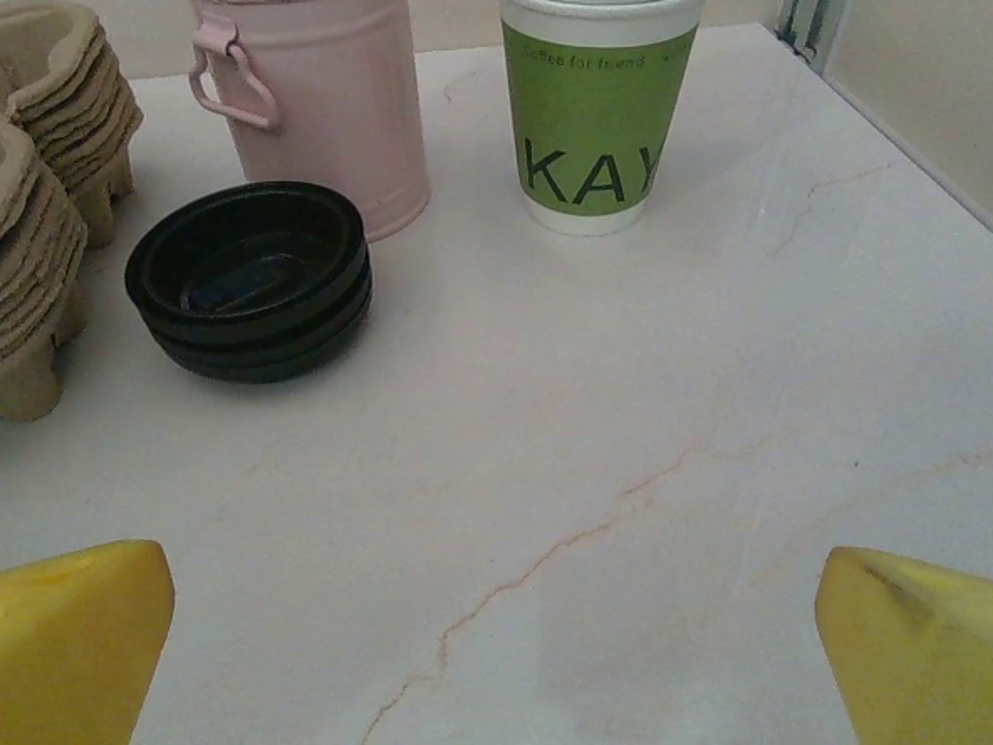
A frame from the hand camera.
claw tip to the pink cup at x=312, y=69 distance - 227 millimeters.
fingertips to the brown cup carrier at x=17, y=229 along approach axis - 141 millimeters.
sideways and up-down gripper shift to the brown cup carrier at x=17, y=229 - Left 159 millimeters, up 8 millimeters.
